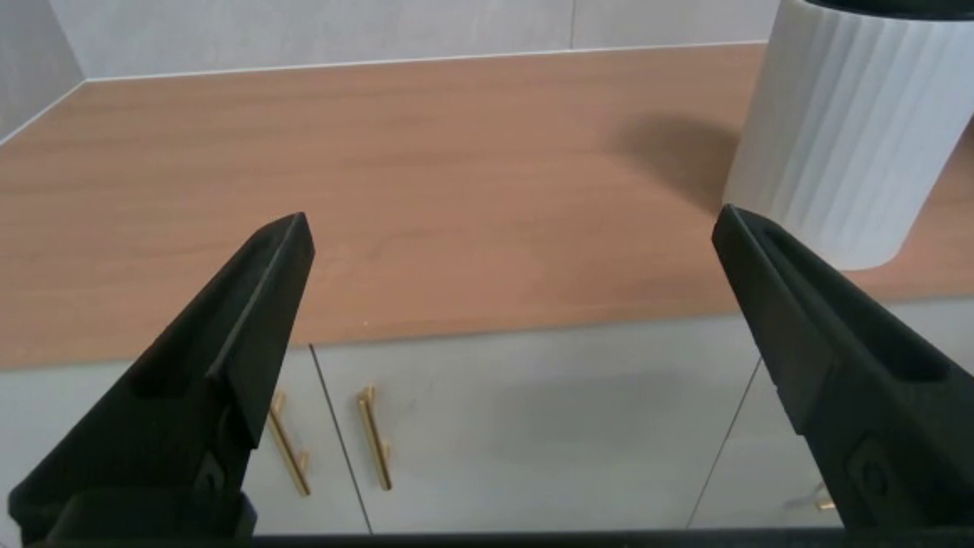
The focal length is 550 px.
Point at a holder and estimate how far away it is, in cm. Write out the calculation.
Position in the image: (864, 111)
Opposite edges: (768, 45), (954, 147)
Span in the image = sqrt((954 - 768)^2 + (147 - 45)^2) = 212 px
Real span: about 15.1 cm
Depth = focal length * real span / span in the image = 550 * 15.1 / 212 = 39.2 cm
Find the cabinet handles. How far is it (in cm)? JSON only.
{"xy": [373, 437], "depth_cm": 48.7}
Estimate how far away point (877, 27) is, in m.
0.352
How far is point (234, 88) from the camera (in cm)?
81.9
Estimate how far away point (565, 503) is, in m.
0.661
